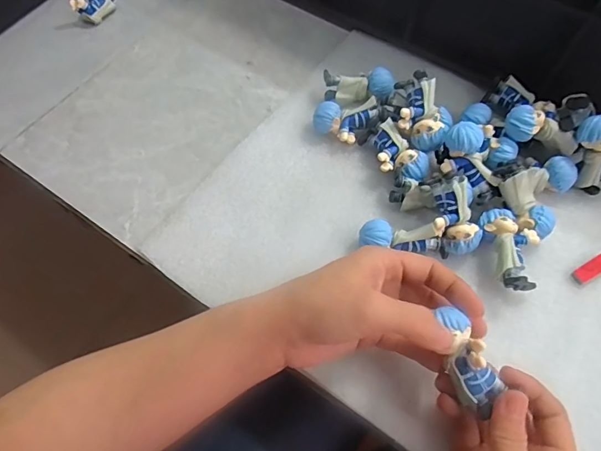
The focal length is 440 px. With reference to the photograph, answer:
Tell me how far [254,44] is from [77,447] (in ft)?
1.260

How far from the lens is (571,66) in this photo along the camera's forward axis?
377mm

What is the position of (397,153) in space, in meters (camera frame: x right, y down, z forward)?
(0.079, -0.058, 0.360)

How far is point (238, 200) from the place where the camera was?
365mm

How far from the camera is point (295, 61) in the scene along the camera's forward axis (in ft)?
1.462

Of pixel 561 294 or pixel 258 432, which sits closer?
pixel 561 294

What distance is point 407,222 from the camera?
360 millimetres

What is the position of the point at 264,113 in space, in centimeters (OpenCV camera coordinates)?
(-3.4, -10.5, 41.6)

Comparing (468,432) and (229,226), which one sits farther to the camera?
(229,226)

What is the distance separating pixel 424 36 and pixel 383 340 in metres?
0.300

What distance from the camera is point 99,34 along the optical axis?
46.3cm

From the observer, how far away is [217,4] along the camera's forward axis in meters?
0.492

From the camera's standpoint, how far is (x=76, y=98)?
0.420 meters

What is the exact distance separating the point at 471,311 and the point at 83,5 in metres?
0.462

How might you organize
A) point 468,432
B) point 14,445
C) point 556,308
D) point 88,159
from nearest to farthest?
1. point 14,445
2. point 468,432
3. point 556,308
4. point 88,159

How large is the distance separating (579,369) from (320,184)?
9.10 inches

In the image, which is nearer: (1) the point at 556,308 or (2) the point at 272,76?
(1) the point at 556,308

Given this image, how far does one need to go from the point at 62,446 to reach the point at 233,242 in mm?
169

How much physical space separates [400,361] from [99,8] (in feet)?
1.480

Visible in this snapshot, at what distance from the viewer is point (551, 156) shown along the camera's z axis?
36.4 centimetres

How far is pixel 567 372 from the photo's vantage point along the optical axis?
304mm

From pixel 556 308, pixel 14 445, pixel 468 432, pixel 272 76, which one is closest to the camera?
pixel 14 445

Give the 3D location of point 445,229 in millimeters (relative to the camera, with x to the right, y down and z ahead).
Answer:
(107, 3, 326)
